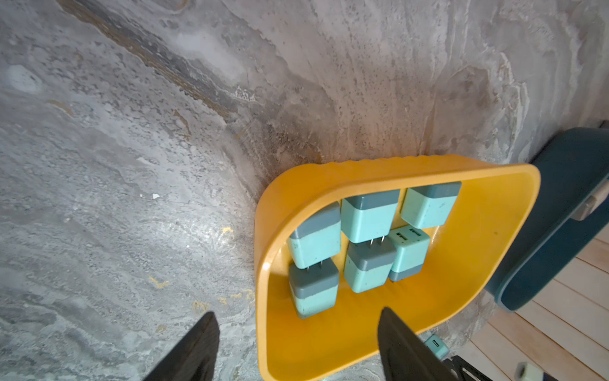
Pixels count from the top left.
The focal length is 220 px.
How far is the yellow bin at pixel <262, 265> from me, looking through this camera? The depth is 10.2 cm.
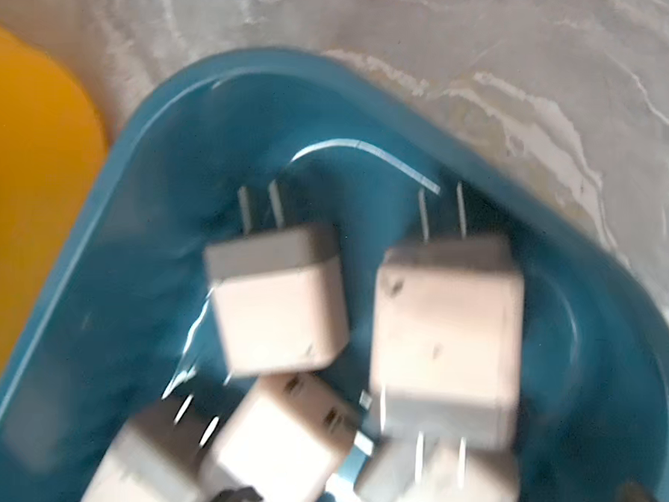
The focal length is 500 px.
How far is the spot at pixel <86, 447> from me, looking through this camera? The depth is 20.8 cm.
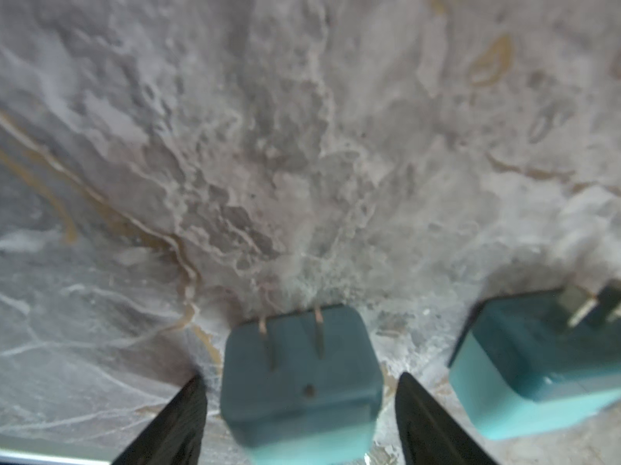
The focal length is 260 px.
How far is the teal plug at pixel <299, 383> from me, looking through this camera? The depth is 6.9 cm.
